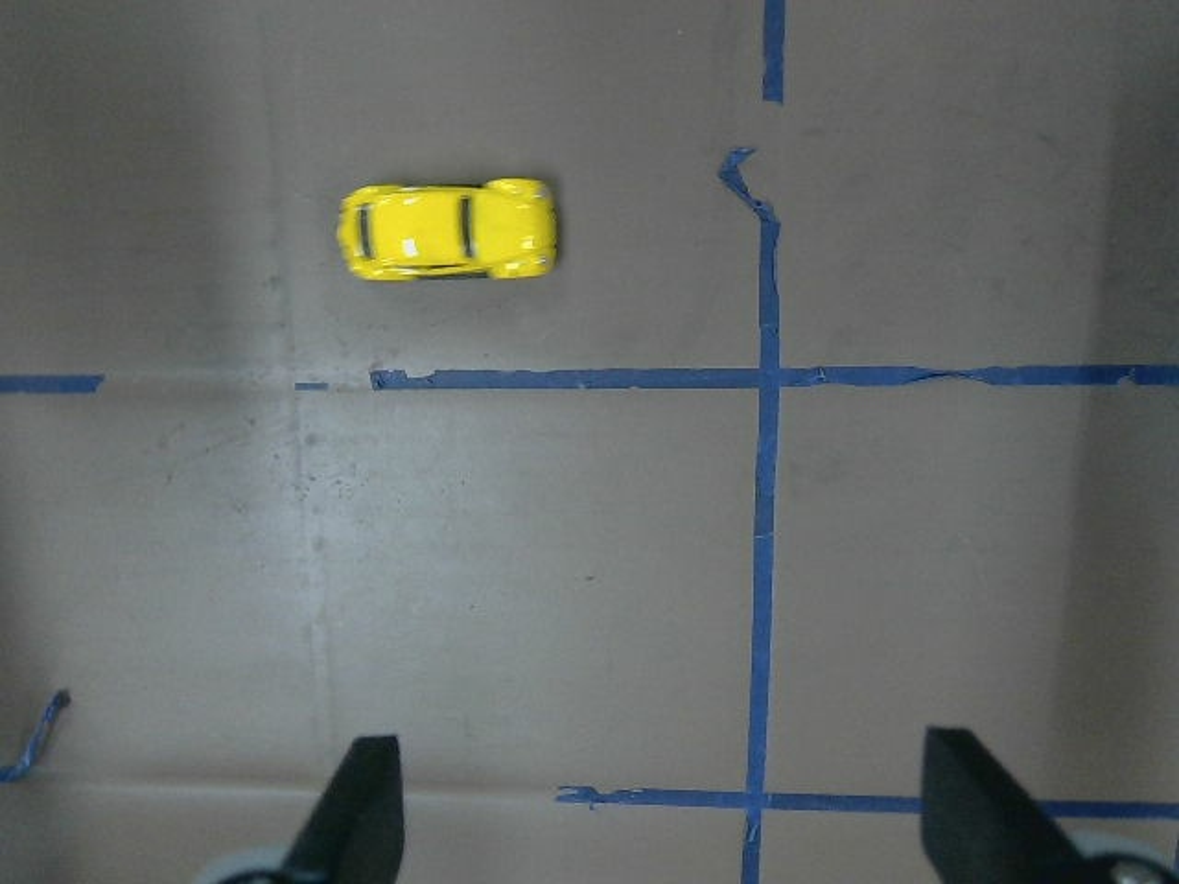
The width of the yellow beetle car is 4 cm.
In the real world, the longest dimension of the yellow beetle car is about 11 cm.
